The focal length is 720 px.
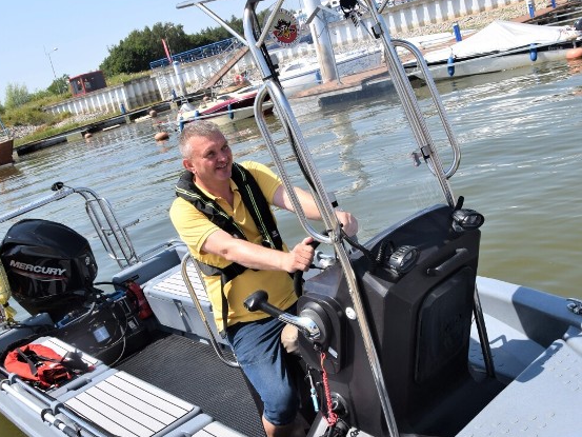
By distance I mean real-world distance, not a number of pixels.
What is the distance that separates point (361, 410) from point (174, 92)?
4524 centimetres

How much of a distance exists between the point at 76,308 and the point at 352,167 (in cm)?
741

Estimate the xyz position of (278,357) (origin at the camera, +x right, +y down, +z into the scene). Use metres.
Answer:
(-0.06, 0.65, 3.35)

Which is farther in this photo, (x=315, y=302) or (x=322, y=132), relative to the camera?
(x=322, y=132)

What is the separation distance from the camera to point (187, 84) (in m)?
46.9

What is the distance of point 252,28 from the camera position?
8.15 feet

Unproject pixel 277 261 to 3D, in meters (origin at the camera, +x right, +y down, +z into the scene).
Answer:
(-0.05, 0.17, 2.85)

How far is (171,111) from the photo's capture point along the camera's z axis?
140ft

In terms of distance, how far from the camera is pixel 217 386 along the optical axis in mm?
4713

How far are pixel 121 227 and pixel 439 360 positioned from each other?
3.94 meters

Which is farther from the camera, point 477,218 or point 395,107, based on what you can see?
point 395,107

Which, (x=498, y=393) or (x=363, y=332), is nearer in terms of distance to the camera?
(x=363, y=332)

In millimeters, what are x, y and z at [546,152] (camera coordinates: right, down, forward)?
(3497, -908, 9626)

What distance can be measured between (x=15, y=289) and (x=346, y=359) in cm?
363

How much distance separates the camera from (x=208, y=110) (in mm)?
27101

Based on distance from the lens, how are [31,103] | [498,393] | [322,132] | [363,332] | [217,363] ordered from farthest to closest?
1. [31,103]
2. [322,132]
3. [217,363]
4. [498,393]
5. [363,332]

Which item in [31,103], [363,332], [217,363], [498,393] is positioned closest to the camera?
[363,332]

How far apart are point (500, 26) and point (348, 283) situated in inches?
830

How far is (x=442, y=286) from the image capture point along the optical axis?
271 centimetres

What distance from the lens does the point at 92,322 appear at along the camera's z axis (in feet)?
18.3

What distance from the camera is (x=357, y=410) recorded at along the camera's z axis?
292cm

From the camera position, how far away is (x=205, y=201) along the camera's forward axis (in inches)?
128

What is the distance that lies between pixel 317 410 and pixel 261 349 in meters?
0.38
